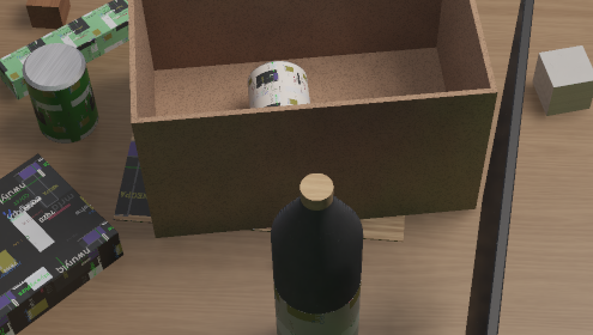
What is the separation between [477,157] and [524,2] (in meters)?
0.402

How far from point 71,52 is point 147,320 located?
335 mm

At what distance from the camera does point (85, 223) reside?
4.524 feet

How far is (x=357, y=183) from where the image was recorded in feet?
4.496

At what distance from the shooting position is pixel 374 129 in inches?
50.83

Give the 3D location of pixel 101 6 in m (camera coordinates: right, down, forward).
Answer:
(-0.254, -0.210, 1.590)

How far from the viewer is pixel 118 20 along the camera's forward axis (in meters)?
1.575

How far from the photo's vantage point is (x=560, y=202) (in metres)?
1.443

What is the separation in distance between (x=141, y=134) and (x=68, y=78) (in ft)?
0.682

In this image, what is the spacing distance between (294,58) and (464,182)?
0.312 meters

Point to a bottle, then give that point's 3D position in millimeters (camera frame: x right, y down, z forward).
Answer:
(316,281), at (19, 107, 1135)

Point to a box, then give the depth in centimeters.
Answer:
(10, 254), 135.7 centimeters

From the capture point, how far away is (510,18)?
161.6 centimetres

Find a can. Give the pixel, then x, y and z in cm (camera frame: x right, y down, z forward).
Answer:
(61, 92), at (-27.4, -8.7, 142.4)

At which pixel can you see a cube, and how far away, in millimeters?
(48,5), 1584 millimeters

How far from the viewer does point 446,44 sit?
1.508 metres

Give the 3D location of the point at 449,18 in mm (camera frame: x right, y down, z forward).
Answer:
(186, -181, 1467)

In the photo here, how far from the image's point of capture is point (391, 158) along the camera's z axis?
4.386 ft
